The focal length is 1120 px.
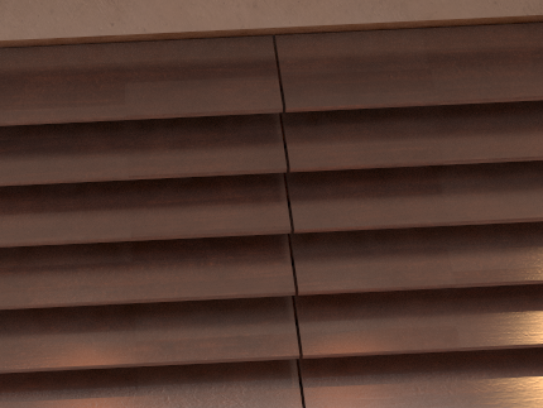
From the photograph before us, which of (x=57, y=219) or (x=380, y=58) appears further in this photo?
(x=380, y=58)

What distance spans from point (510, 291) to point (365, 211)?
20.4 inches

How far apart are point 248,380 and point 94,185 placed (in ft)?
2.54

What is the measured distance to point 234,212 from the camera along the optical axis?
3.47 meters

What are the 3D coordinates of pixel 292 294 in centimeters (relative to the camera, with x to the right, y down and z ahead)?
(6, 27, 343)

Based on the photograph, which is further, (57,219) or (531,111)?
(531,111)

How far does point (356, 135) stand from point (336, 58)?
0.89ft

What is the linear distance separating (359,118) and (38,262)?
43.8 inches

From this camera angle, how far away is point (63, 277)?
11.2ft

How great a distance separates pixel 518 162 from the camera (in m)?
3.65

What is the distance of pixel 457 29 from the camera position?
12.3 ft

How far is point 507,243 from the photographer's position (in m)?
3.57

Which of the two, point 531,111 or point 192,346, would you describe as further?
point 531,111

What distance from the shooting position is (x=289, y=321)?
3.47m

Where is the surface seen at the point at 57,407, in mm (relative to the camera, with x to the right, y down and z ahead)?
(-644, 612, 3347)

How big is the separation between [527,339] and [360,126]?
32.2 inches

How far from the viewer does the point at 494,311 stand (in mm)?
3530

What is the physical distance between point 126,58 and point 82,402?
1.10 metres

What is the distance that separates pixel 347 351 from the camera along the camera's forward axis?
3413mm

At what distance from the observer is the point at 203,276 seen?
3438mm

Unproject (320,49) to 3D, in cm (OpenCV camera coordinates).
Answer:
(16, -50, 366)
